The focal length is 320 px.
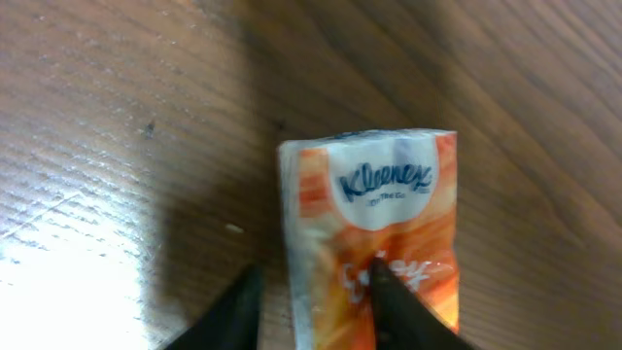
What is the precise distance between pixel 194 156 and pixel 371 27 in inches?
2.87

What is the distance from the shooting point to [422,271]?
9.8cm

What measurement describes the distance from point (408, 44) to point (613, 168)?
0.428 ft

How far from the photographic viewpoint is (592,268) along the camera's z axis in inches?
6.15

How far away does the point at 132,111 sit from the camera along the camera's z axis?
0.288ft

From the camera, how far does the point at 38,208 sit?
83 millimetres

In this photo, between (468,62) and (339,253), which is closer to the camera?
(339,253)

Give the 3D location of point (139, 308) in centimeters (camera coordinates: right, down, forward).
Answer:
(-5.0, 4.0, 9.2)

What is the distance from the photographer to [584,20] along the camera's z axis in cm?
14.0

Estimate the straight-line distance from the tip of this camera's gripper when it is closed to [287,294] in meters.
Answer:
0.015

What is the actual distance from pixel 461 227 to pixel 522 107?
58mm

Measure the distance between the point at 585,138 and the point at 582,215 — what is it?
0.037 meters

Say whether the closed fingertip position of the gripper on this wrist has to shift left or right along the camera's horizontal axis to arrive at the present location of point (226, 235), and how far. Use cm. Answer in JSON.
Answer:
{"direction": "left", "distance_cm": 2.5}

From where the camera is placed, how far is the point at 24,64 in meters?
0.079

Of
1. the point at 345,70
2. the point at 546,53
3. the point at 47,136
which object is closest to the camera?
the point at 47,136

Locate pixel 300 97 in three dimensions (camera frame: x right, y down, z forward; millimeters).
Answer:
(-2, -25, 102)

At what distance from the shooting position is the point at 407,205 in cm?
9.2

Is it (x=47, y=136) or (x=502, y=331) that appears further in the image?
(x=502, y=331)

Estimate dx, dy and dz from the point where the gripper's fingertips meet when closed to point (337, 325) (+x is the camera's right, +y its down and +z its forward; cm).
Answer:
(0.8, 0.7, -0.7)

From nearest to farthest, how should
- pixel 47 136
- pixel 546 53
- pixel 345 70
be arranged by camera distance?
pixel 47 136 < pixel 345 70 < pixel 546 53

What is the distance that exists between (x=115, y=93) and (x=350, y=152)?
0.066 metres

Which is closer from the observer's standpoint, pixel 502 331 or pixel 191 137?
pixel 191 137

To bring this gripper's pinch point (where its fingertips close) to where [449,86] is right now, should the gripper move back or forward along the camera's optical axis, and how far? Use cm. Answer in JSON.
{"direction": "forward", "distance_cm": 2.5}

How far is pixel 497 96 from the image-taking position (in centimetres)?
12.8

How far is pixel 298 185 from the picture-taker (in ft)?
0.271

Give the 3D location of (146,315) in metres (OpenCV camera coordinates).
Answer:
(-0.048, 0.042, 0.093)

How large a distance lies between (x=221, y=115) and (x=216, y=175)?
0.060 feet
